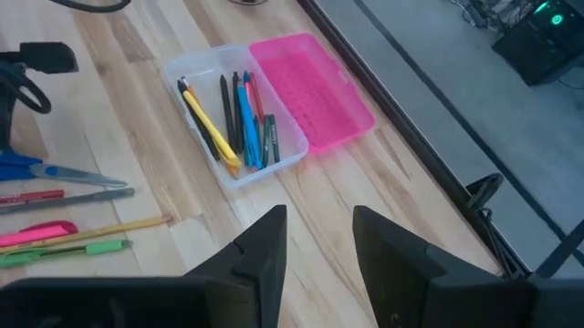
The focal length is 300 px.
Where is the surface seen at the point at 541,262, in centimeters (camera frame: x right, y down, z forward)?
(127.9, 49.7, 151.1)

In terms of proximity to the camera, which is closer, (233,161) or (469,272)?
(469,272)

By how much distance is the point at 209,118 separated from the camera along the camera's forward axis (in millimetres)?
437

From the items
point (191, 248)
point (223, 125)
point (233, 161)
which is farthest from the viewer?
point (223, 125)

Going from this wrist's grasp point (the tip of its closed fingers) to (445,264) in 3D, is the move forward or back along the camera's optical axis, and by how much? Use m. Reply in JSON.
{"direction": "back", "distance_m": 0.045}

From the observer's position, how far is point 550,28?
196.6cm

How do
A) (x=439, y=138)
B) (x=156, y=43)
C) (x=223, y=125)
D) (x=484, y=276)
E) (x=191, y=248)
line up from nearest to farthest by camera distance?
(x=484, y=276) → (x=191, y=248) → (x=223, y=125) → (x=156, y=43) → (x=439, y=138)

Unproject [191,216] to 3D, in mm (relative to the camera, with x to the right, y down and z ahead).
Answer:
(-127, 63, 372)

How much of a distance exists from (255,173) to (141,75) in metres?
0.239

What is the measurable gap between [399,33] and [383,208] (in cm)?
205.3

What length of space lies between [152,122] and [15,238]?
19.7cm

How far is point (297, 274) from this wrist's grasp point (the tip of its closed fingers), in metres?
0.291

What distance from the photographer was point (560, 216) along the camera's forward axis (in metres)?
1.695

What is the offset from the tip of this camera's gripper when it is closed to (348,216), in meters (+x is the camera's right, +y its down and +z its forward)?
(0.070, 0.054, 0.320)

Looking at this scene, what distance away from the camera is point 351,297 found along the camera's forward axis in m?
0.379

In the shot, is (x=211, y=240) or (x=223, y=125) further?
(x=223, y=125)

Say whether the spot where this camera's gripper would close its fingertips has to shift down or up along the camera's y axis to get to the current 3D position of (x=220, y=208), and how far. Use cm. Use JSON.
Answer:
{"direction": "down", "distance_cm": 3.6}

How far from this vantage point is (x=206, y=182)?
397mm

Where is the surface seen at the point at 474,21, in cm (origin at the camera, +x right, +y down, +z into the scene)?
(150.1, -119.6, 243.3)

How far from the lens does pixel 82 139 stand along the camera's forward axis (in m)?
0.379

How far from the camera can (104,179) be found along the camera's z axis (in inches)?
14.31

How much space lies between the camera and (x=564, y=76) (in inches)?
91.18

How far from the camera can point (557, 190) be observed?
70.33 inches

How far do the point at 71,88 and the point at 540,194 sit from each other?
2.229 metres

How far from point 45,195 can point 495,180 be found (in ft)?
2.056

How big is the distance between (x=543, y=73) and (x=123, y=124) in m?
2.685
